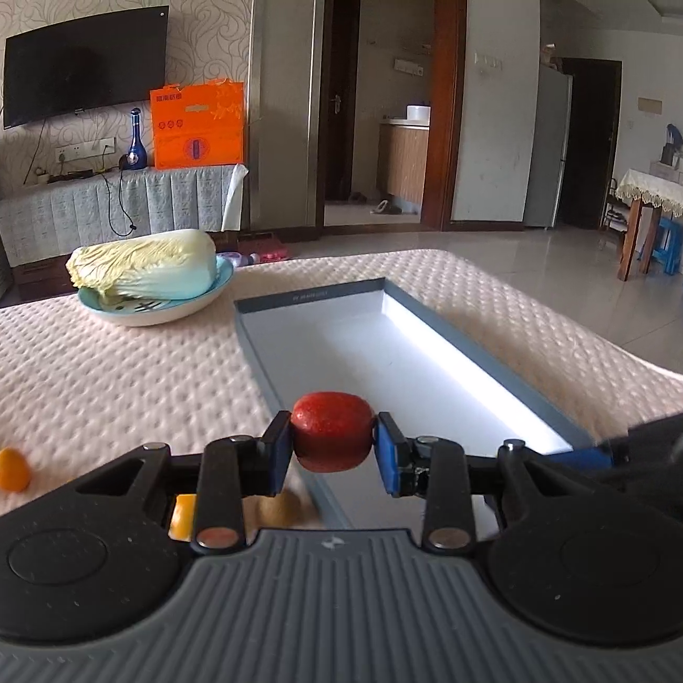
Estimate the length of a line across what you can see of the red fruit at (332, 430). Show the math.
True size ≈ 3.0 cm
Edge pixels: (332, 392), (332, 472)
Size in pixels = 472 − 392 = 80 px
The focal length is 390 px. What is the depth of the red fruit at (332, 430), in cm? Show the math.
Distance from the camera = focal length × true size ÷ size in pixels = 390 × 3.0 ÷ 80 = 14.6 cm
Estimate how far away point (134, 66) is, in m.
1.466
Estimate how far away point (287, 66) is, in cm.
180.6
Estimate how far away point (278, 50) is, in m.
1.745
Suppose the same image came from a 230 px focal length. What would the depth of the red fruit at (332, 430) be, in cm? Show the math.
Distance from the camera = focal length × true size ÷ size in pixels = 230 × 3.0 ÷ 80 = 8.6 cm
